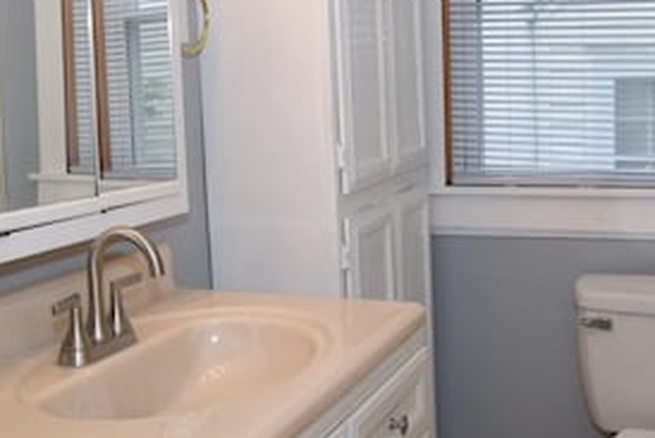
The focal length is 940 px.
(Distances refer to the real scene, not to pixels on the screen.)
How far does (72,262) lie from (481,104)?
4.13 ft

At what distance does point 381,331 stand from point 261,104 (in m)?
0.62

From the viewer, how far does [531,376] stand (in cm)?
254

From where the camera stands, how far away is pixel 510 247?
2.50m

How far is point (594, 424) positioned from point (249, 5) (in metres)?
1.39

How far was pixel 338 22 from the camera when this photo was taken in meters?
1.88

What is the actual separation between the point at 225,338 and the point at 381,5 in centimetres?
86

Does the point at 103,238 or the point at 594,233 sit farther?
the point at 594,233

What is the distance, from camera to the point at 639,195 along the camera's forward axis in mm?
2341

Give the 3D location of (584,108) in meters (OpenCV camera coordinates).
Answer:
(0.67, -0.28, 2.40)

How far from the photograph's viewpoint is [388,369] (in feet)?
5.05

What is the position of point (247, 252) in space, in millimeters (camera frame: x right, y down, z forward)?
(-170, 69, 2032)

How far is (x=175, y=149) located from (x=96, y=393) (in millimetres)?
550

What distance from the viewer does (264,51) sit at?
6.30 ft

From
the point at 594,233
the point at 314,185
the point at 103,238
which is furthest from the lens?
the point at 594,233

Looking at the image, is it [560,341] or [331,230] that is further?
[560,341]

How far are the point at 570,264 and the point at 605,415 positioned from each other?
1.27 feet

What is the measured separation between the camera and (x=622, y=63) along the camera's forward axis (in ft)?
7.71

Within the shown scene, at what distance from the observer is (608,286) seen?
2.27 metres

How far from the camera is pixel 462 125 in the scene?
2529mm

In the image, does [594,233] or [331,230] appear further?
[594,233]

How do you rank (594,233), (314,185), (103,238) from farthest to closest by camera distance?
(594,233), (314,185), (103,238)

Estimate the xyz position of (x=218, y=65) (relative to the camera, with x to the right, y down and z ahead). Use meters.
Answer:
(-0.23, -0.32, 1.97)
